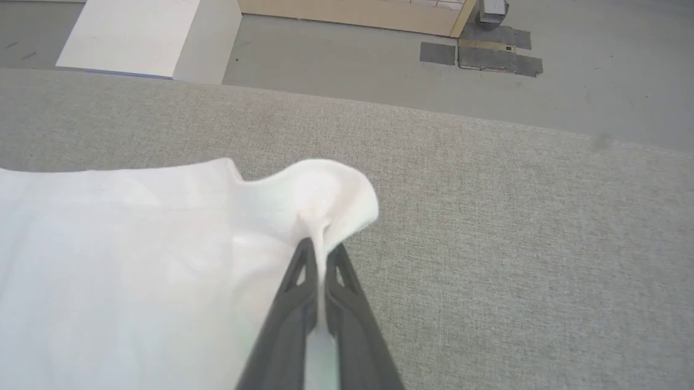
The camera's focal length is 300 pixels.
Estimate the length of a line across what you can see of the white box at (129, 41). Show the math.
True size ~ 30.4 cm
Opposite edges: (66, 41), (233, 41)
Size in pixels = 233 - 66 = 167 px
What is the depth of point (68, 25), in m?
0.71
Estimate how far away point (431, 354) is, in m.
0.14
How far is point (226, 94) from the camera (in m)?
0.21
